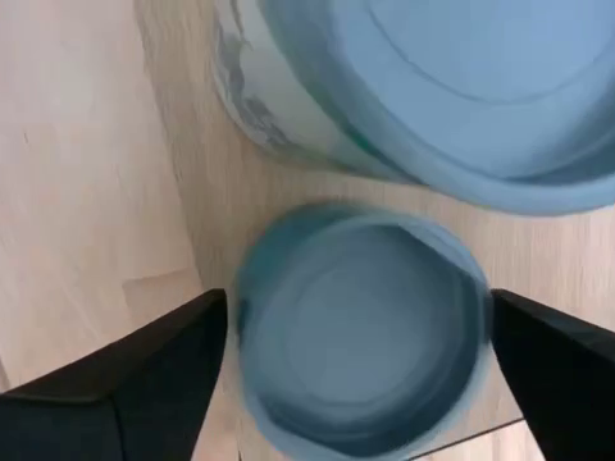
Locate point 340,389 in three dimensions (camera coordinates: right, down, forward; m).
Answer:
(0.009, 0.043, 0.110)

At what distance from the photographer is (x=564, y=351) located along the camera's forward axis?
2.94 inches

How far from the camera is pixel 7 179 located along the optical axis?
5.68 inches

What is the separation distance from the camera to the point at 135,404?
2.53 inches

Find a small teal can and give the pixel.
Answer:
(359, 338)

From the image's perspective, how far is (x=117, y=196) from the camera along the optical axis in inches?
6.03

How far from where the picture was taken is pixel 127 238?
156 mm

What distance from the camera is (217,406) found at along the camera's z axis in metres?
0.177

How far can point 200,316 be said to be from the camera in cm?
8.7

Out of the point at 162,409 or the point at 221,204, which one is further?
the point at 221,204

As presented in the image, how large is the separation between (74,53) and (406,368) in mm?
147

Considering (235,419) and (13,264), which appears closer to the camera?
(13,264)

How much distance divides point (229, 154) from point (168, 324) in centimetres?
7.5

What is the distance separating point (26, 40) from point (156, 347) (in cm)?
12.5

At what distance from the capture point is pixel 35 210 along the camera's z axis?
0.148 m

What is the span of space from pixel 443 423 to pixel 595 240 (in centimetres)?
11.4

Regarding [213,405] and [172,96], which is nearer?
[172,96]

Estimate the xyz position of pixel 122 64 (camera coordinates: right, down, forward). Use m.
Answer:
(-0.064, -0.058, 0.146)
